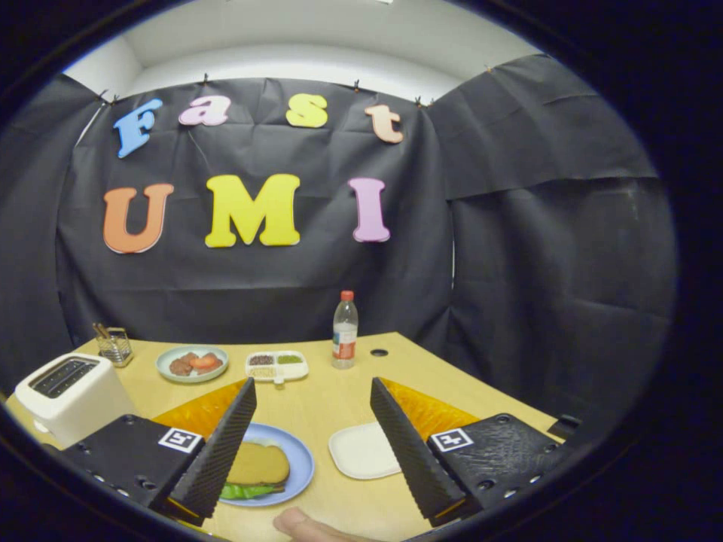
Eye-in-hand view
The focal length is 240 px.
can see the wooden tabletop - yes
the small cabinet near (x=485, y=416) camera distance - not in view
